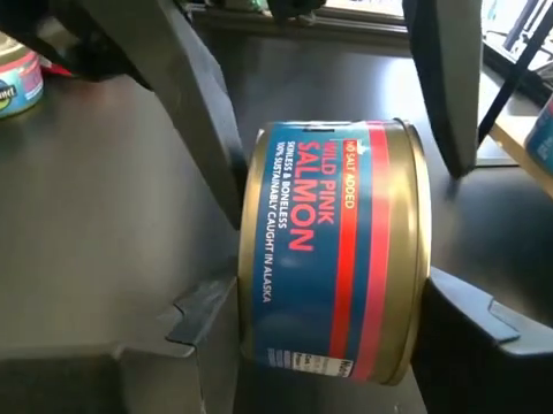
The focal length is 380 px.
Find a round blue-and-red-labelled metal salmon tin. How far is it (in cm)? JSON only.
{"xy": [332, 246], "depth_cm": 8.4}
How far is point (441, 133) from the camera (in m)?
0.101
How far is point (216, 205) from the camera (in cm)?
23.2
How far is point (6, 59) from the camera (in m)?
0.238
